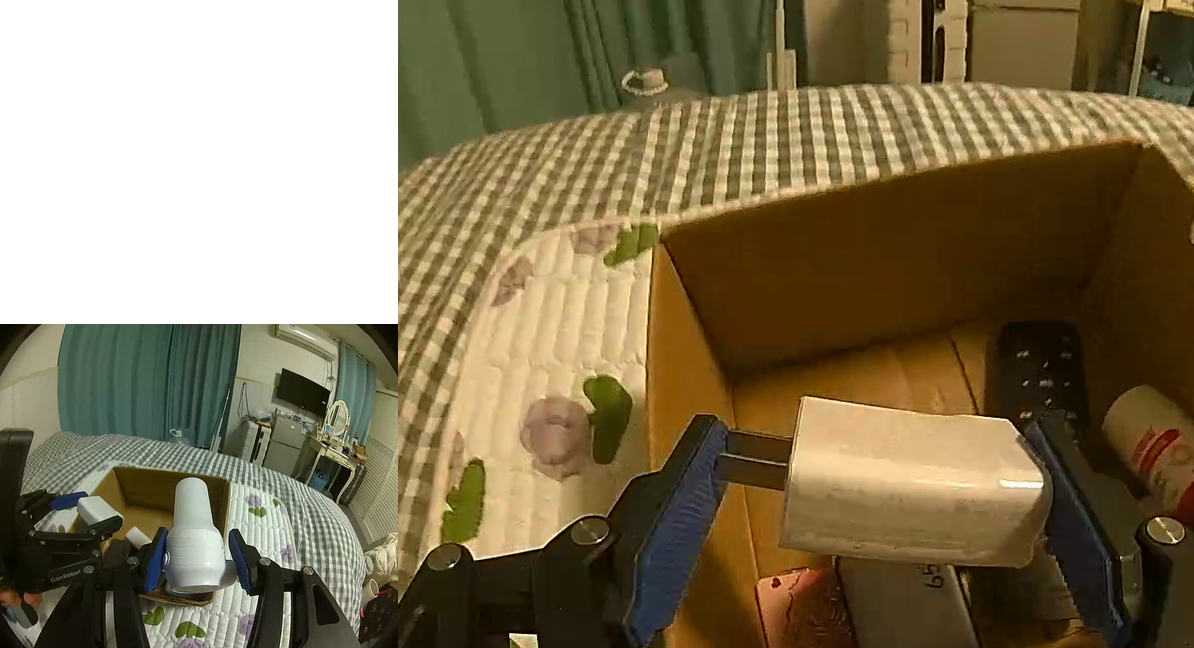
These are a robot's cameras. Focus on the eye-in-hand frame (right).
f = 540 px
depth reading for the spot at pixel (x=534, y=378): 10.6 inches
proximity winner the charger at (x=910, y=491) vs the remote at (x=1039, y=375): the charger
the box at (x=896, y=258) camera depth: 8.8 inches
more remote of the spot at pixel (x=959, y=147) and the spot at pixel (x=621, y=15): the spot at pixel (x=621, y=15)
distance between the charger at (x=910, y=491) and the remote at (x=1039, y=375): 6.7 inches
